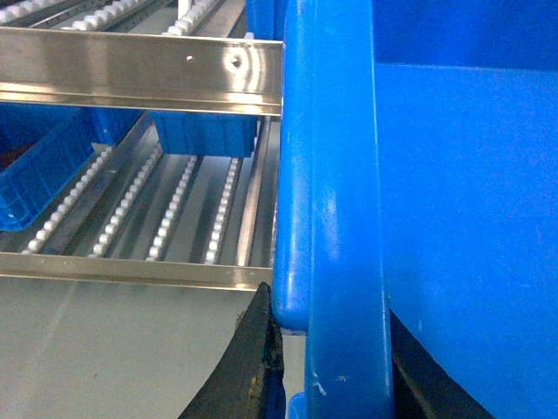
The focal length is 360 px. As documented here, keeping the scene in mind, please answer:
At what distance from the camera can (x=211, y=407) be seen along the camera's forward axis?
2.46 inches

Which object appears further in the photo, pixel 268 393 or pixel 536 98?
pixel 536 98

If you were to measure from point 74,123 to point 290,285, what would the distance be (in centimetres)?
117.2

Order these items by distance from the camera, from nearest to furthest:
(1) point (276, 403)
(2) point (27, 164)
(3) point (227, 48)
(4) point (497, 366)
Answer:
(1) point (276, 403) < (4) point (497, 366) < (3) point (227, 48) < (2) point (27, 164)

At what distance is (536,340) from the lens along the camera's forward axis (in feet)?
0.68

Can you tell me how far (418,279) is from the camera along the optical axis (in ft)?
0.72

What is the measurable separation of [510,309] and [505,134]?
0.416ft

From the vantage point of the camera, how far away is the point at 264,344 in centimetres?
7.9

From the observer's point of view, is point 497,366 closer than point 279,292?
No

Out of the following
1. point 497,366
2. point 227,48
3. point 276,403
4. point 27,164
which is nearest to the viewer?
point 276,403

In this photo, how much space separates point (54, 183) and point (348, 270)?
1102mm

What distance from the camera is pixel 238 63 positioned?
48.3 centimetres

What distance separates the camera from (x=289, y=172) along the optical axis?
77 mm

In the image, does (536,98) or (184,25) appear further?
(184,25)

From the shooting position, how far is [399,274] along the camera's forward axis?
0.22 meters

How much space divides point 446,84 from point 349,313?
26.4 cm

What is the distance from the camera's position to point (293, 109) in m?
0.08

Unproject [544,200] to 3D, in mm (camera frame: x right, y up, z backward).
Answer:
(185, 6, -243)

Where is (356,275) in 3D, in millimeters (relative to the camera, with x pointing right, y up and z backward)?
(15, -13, -68)

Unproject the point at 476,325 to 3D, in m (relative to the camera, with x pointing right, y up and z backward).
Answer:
(0.121, -0.071, -0.212)

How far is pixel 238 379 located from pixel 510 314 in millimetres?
213

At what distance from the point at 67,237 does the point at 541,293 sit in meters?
0.98

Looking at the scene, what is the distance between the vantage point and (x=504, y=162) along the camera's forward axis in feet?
0.82
